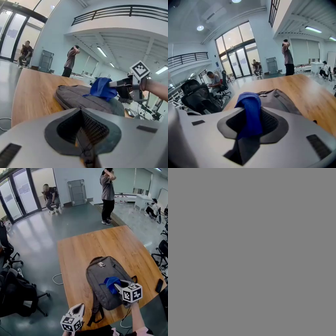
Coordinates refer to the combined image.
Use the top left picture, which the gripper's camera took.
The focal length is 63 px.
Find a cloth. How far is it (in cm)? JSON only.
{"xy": [100, 87], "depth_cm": 27.9}
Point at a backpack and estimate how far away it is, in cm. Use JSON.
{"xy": [77, 96], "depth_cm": 28.8}
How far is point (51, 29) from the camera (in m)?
2.801
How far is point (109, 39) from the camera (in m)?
2.380
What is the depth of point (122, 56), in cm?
327.0
